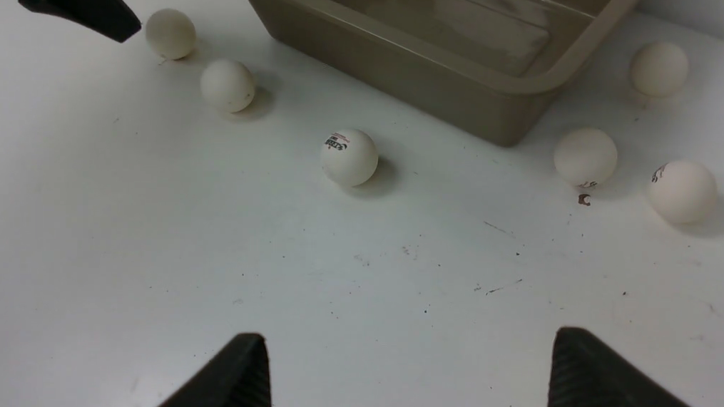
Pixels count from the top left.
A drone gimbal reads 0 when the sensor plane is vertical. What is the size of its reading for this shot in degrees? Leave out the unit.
54
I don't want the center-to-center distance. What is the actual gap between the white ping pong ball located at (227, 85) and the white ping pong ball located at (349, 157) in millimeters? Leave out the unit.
90
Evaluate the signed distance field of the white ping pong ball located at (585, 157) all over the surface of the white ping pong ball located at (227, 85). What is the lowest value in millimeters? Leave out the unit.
227
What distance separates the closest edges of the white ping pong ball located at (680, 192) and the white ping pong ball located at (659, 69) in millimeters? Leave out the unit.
87
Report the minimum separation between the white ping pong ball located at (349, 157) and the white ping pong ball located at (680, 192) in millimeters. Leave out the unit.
178
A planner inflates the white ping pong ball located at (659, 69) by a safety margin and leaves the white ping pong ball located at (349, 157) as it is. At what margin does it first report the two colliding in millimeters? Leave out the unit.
200
